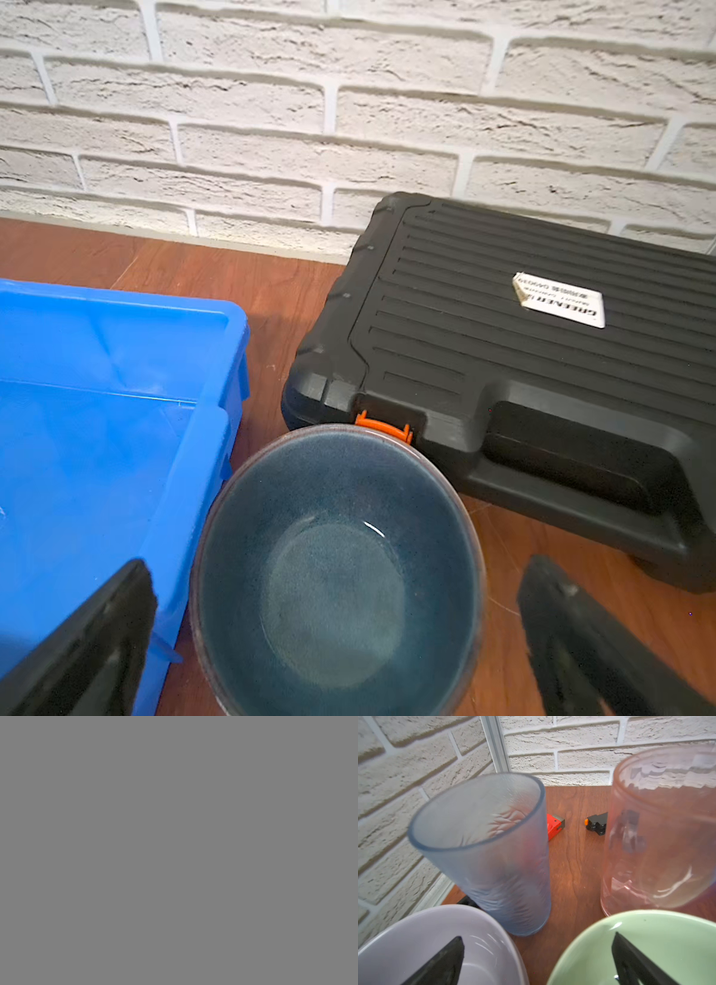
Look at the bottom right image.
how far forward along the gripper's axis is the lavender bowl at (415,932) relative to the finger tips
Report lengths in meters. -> 0.03 meters.
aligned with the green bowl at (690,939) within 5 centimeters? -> Nope.
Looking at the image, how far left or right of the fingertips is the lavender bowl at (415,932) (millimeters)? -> Left by 104 millimeters.
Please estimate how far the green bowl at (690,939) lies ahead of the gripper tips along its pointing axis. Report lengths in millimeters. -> 8 millimeters.
